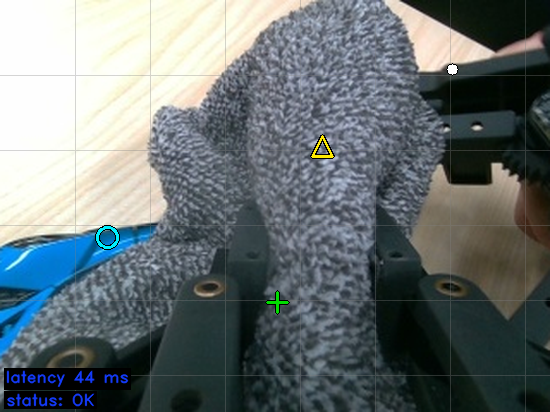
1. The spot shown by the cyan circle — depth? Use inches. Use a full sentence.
The camera depth at the spot shown by the cyan circle is 4.8 inches.
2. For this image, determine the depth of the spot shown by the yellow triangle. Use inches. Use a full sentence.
The camera is separated from the spot shown by the yellow triangle by 3.2 inches.
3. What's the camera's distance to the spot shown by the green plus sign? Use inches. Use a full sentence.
The distance from the camera to the spot shown by the green plus sign is 2.8 inches.
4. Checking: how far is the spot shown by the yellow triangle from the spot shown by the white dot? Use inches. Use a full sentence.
The spot shown by the yellow triangle and the spot shown by the white dot are 3.4 inches apart.
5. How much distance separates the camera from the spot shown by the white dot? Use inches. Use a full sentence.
The camera is separated from the spot shown by the white dot by 5.3 inches.
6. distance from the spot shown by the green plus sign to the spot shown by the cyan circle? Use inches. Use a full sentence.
The direct distance between the spot shown by the green plus sign and the spot shown by the cyan circle works out to 3.0 inches.
